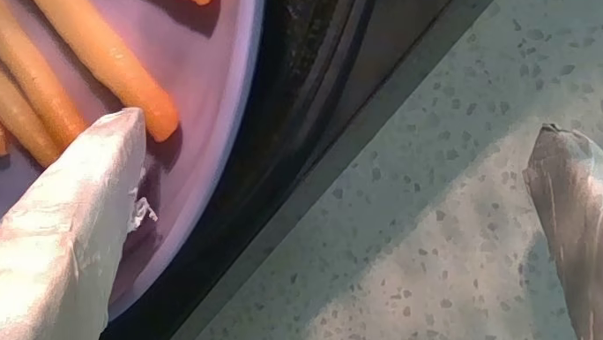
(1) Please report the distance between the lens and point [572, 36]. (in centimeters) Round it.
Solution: ~14 cm
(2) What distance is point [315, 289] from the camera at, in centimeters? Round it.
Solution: ~19 cm
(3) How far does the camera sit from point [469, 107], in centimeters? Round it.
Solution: ~16 cm
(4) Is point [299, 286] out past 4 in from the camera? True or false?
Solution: true
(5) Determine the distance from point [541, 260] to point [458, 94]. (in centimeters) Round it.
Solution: ~5 cm
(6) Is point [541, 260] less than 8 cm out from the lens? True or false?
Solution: false
